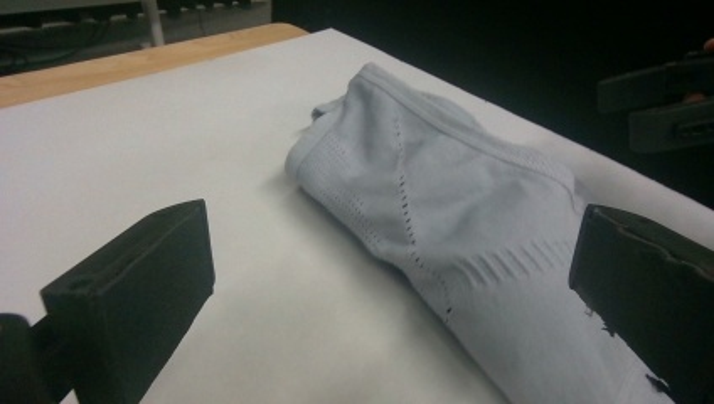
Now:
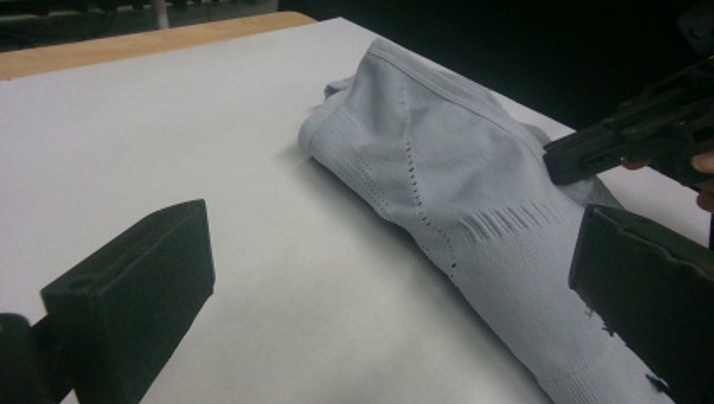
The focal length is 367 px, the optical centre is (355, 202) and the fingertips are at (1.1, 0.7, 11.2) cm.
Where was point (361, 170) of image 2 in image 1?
[351, 204]
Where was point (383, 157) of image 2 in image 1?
[374, 191]
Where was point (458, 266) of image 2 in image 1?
[454, 312]
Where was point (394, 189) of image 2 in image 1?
[387, 226]
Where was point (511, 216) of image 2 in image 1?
[510, 259]
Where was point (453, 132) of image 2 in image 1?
[450, 166]
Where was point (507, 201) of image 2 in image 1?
[506, 241]
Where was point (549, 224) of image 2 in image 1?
[552, 268]
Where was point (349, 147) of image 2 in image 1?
[338, 178]
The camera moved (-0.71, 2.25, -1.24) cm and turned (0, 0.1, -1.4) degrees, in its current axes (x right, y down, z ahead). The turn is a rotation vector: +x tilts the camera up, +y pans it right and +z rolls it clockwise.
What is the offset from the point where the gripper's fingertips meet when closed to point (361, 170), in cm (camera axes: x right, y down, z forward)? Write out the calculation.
Match in image 1: (351, 204)
Lens distortion: small
With the camera's turn undone = (351, 204) rotated by (0, -0.1, 1.4) degrees = (350, 204)
Parallax in y = 204 − 170 = 34 px
Pixels from centre = 204 − 202 = 2 px
Depth = (focal length × move down − pixels from centre × move ahead) / parallax = (367 × 2.25 − 2 × (-1.24)) / 34 = (825.75 − (-2.48)) / 34 = 828.23 / 34 = 24.4 cm
Right of the camera = (x − centre x) × depth / focal length = (361 − 355) × 24.4 / 367 = 0.4 cm
Down from the camera = (y − centre y) × depth / focal length = (170 − 202) × 24.4 / 367 = -2.1 cm
From the fingertips = (right, down, depth) − fingertips = (0.4, -2.1, 24.4) − (1.1, 0.7, 11.2) = (-0.7, -2.8, 13.2) cm
Between the fingers? no
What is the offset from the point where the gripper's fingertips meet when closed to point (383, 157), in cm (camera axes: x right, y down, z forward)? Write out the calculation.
Match in image 1: (374, 191)
Lens distortion: small
With the camera's turn undone = (374, 191) rotated by (0, -0.1, 1.4) degrees = (374, 191)
Parallax in y = 191 − 157 = 34 px
Pixels from centre = 191 − 202 = -11 px
Depth = (focal length × move down − pixels from centre × move ahead) / parallax = (367 × 2.25 − (-11) × (-1.24)) / 34 = (825.75 − 13.64) / 34 = 812.11 / 34 = 23.9 cm
Right of the camera = (x − centre x) × depth / focal length = (383 − 355) × 23.9 / 367 = 1.8 cm
Down from the camera = (y − centre y) × depth / focal length = (157 − 202) × 23.9 / 367 = -2.9 cm
From the fingertips = (right, down, depth) − fingertips = (1.8, -2.9, 23.9) − (1.1, 0.7, 11.2) = (0.7, -3.6, 12.7) cm
Between the fingers? no
